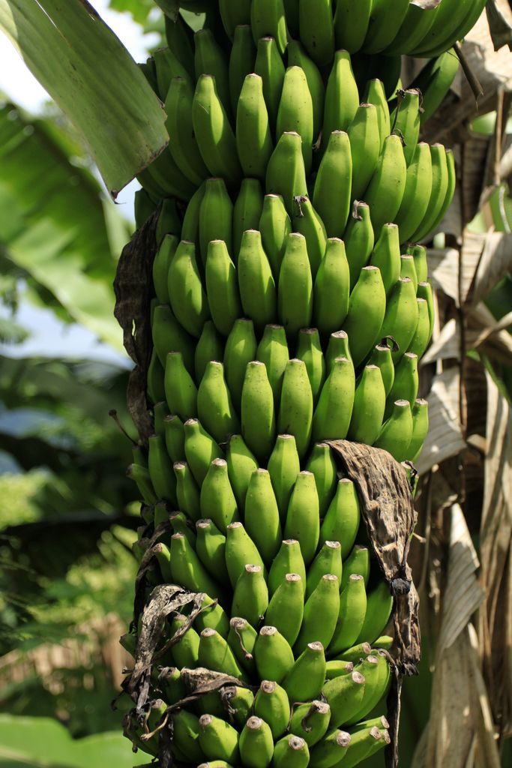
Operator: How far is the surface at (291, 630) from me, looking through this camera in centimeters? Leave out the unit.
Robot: 109.1
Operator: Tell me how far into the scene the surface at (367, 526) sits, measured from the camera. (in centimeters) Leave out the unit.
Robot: 111.9
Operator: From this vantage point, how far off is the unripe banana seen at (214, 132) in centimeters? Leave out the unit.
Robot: 117.4
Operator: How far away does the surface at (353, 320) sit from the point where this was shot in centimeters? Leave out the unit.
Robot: 116.9
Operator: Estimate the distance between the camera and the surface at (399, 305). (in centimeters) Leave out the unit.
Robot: 119.3
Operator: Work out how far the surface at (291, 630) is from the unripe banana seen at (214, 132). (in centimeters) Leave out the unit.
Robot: 49.3
